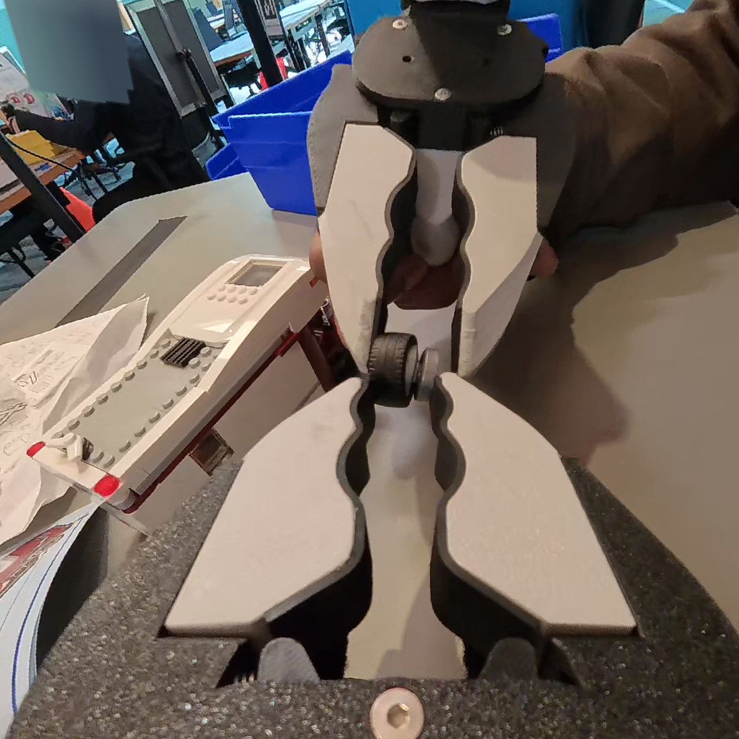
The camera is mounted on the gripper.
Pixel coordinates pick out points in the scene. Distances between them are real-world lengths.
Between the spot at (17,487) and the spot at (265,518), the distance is 11 inches.
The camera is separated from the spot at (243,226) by 22 inches.
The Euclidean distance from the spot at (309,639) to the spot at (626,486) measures 7 inches.
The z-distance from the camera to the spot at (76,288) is 22 inches.
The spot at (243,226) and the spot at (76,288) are 8 inches apart.
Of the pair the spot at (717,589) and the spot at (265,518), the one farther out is the spot at (717,589).
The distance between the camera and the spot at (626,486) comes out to 7 inches.
